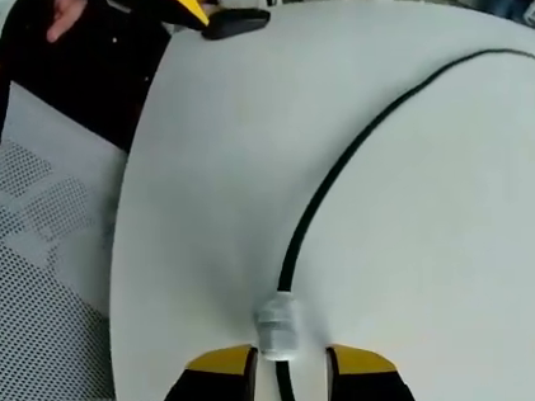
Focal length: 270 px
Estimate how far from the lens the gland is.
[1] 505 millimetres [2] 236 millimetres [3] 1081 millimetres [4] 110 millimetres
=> 4
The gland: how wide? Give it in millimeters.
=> 18 millimetres
